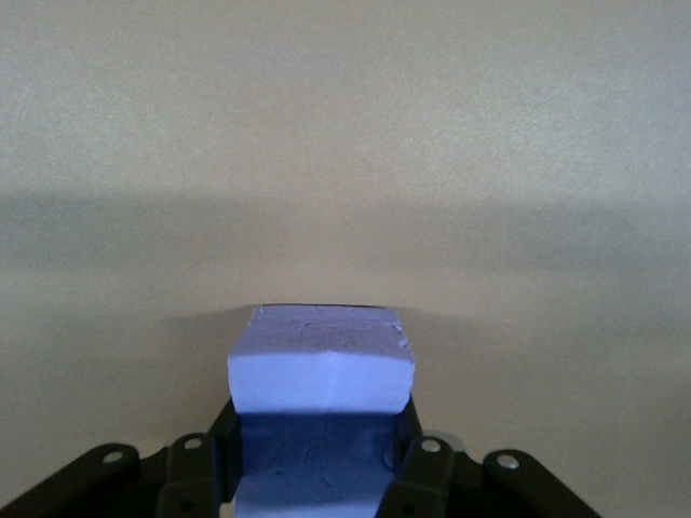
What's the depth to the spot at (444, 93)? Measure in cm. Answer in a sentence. The estimated depth of the spot at (444, 93) from the camera is 17.2 cm.
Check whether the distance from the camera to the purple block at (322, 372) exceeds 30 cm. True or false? false
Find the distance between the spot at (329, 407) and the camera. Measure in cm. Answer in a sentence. Seen from the camera, the spot at (329, 407) lies at a depth of 13.1 cm.
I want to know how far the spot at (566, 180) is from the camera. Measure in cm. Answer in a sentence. The image puts the spot at (566, 180) at a depth of 18.3 cm.
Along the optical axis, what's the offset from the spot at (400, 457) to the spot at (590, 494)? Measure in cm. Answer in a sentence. The depth gap between the spot at (400, 457) and the farther spot at (590, 494) is 9.0 cm.
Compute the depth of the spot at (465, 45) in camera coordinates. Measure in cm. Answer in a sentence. From the lens, the spot at (465, 45) is about 16.9 cm away.
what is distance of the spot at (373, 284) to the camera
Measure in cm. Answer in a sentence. The spot at (373, 284) lies at roughly 18.5 cm from the camera.
